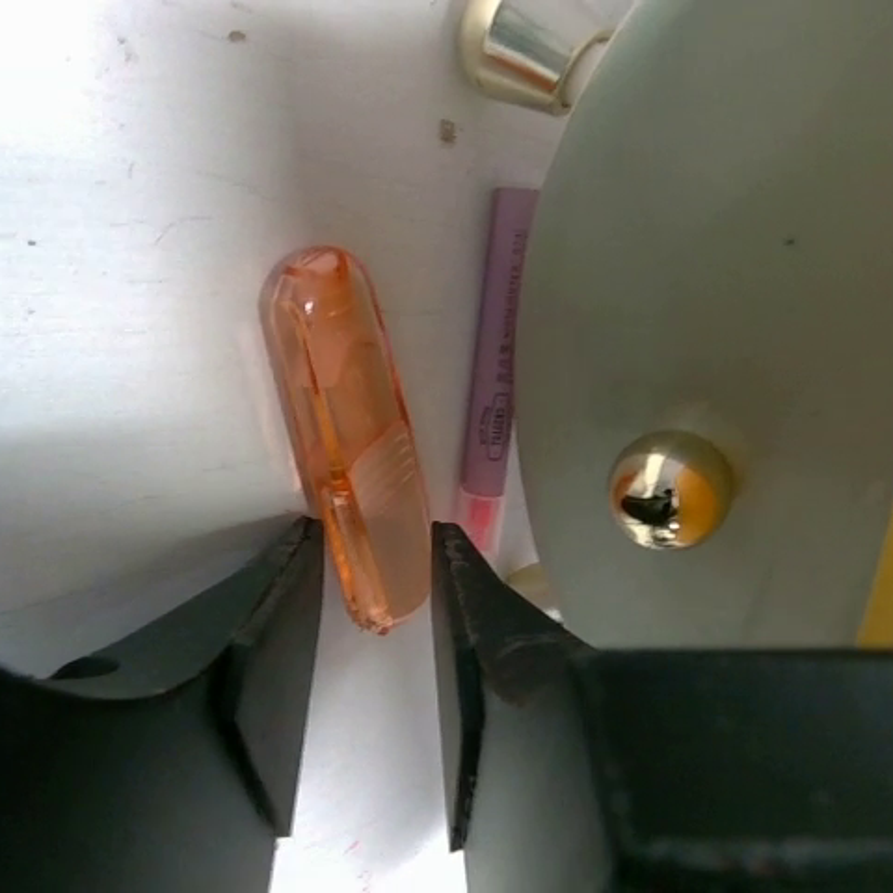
Q1. the small gold knob at (672, 479), width
Measure in m.
A1. Looks like 0.02 meters.

